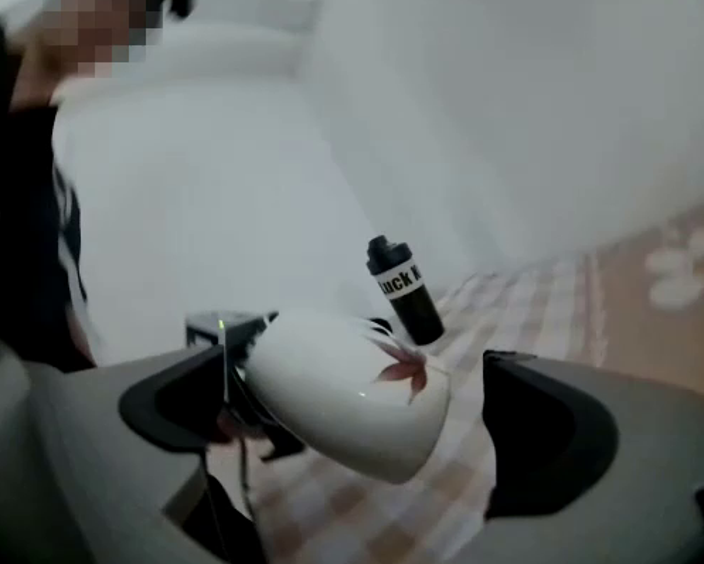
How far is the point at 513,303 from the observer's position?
318mm

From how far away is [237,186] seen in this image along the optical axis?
57.8cm

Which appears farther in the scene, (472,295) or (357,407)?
(472,295)

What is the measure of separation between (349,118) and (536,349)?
0.79 metres

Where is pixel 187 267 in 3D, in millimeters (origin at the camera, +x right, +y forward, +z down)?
(-452, 503, -29)

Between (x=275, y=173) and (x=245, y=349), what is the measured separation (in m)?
0.64

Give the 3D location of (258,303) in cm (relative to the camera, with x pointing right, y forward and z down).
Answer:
(-26.0, 57.2, 6.5)

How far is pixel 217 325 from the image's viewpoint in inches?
6.74

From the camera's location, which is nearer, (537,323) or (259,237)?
(537,323)

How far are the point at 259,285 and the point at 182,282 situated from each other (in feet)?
0.72

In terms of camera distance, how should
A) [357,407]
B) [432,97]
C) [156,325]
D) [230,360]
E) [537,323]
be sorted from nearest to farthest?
[357,407] → [230,360] → [537,323] → [432,97] → [156,325]

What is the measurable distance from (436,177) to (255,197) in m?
0.54

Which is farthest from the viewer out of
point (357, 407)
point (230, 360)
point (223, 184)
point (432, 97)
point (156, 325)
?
point (223, 184)

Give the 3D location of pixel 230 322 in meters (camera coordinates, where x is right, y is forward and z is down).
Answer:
(-0.111, 0.181, 0.039)

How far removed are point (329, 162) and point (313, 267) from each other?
1.350 feet

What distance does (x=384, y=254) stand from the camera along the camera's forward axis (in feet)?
1.19

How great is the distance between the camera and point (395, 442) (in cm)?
9.5

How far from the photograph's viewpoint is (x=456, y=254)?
0.54 meters

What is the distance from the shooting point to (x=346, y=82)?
20.86 inches

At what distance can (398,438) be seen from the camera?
96 mm

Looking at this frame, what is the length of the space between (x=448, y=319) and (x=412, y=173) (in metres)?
0.39

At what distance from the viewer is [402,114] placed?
0.46 meters

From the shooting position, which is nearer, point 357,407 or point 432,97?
point 357,407
